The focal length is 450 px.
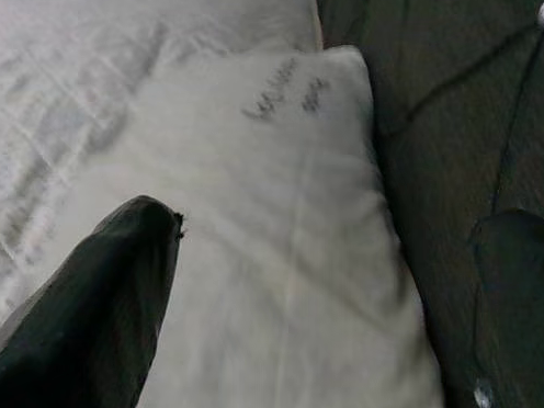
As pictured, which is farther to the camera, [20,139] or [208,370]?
[20,139]

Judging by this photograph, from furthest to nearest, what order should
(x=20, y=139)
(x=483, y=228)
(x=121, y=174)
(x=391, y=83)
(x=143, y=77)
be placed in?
(x=143, y=77), (x=20, y=139), (x=391, y=83), (x=121, y=174), (x=483, y=228)

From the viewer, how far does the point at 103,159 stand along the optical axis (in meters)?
0.41

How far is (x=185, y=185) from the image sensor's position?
1.153 feet

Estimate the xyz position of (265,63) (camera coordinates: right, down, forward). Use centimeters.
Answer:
(-0.7, -16.3, 52.1)

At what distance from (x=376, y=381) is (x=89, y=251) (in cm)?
23.0

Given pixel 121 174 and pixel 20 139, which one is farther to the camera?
pixel 20 139

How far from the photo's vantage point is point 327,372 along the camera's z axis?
262 millimetres

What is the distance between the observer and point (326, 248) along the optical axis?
12.65 inches

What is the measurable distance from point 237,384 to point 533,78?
23.6 cm

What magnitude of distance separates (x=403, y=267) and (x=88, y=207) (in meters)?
0.26

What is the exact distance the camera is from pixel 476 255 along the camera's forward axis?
0.10m

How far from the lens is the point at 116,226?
8.1 cm

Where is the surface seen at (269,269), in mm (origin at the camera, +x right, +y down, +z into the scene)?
(-2, 44, 301)

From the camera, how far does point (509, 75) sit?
26.1cm

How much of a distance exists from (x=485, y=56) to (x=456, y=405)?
0.23 metres

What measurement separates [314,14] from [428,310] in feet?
2.82

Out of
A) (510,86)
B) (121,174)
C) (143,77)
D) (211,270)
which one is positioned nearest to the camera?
(510,86)

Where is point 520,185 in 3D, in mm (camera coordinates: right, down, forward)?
(135, -10, 239)

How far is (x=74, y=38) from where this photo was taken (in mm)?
823

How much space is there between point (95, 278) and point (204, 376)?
0.21 metres

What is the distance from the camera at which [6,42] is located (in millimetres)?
788
